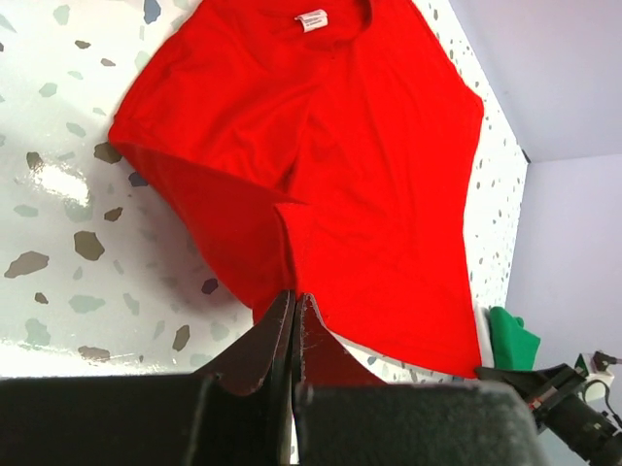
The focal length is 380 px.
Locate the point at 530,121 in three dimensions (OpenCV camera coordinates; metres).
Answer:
(0.487, -0.262, 0.858)

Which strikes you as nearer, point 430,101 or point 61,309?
point 61,309

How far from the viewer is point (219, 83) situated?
307mm

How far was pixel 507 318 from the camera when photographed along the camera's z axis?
2.209 feet

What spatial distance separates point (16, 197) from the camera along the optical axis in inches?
8.59

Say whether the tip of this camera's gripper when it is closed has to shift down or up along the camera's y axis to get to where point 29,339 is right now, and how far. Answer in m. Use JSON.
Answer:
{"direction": "down", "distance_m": 0.037}

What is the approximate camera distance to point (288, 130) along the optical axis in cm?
35.7

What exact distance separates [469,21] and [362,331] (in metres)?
0.584

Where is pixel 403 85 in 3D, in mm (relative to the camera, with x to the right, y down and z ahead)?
(117, -204, 511)

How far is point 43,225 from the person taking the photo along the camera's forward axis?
0.747 feet

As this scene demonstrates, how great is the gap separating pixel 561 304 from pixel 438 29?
617mm

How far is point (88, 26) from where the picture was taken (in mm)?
244

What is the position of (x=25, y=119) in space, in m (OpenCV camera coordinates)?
(-0.172, -0.069, 0.221)

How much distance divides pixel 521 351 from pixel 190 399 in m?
0.810

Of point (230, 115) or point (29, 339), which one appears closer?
point (29, 339)

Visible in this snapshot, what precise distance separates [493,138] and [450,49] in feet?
0.749

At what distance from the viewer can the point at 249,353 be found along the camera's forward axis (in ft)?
0.279

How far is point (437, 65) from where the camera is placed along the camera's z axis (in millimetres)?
583

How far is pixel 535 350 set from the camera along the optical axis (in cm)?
72.1

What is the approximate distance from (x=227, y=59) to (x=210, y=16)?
0.109 feet

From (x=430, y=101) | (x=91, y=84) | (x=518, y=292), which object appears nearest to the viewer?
(x=91, y=84)

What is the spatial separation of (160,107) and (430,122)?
0.415 metres

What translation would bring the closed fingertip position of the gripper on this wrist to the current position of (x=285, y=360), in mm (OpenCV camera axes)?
(1, 4, -61)

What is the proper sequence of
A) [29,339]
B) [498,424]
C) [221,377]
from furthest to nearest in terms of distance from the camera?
[29,339]
[221,377]
[498,424]

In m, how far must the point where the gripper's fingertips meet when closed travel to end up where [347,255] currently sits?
0.286

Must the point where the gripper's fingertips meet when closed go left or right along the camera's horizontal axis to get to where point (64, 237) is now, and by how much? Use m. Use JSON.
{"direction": "left", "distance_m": 0.151}

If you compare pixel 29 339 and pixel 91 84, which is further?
pixel 91 84
